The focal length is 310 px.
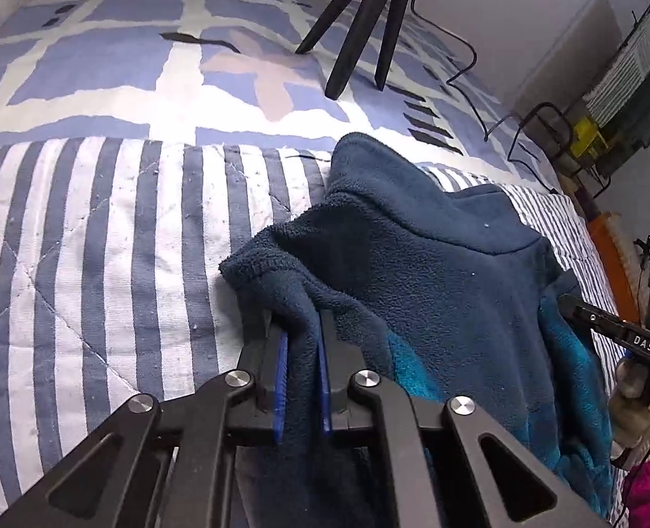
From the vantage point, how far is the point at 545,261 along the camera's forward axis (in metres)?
0.221

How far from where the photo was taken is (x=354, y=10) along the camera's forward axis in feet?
1.736

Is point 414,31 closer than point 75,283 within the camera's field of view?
No

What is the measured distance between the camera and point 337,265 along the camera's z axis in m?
0.133

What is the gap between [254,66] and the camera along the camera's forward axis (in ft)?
0.761

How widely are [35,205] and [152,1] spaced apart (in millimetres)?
370

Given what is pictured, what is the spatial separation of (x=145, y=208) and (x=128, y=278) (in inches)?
1.45

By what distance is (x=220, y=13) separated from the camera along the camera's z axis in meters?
0.278

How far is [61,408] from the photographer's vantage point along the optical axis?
2.98 inches

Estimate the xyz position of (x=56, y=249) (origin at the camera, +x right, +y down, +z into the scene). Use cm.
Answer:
(-11.8, -0.4, 9.9)

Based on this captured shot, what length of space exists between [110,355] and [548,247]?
0.312 metres

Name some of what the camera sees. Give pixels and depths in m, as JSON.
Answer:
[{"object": "black tripod", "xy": [363, 15], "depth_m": 0.229}, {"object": "blue-and-white striped quilt", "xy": [45, 249], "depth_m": 0.096}, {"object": "lavender-and-white checked blanket", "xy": [121, 61], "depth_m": 0.177}]

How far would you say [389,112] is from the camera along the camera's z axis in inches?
11.69

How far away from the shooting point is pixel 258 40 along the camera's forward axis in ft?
0.871

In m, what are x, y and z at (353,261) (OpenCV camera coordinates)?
(0.013, -0.001, 0.135)

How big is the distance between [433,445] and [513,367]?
4.97 inches

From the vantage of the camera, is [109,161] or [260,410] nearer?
[260,410]

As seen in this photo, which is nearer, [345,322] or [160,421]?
[160,421]
